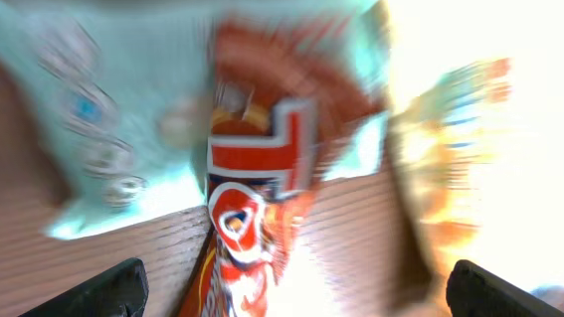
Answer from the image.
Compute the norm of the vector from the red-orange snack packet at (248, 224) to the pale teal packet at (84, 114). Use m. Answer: Best guess: 0.067 meters.
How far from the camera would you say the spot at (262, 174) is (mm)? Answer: It's 107 millimeters away.
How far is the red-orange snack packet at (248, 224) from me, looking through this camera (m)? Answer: That's 0.109 meters.
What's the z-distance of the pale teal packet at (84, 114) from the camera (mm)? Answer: Estimated at 113 millimeters.
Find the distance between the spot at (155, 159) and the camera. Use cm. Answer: I'd estimate 12.1 centimeters.
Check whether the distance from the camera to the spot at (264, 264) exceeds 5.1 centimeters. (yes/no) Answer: yes
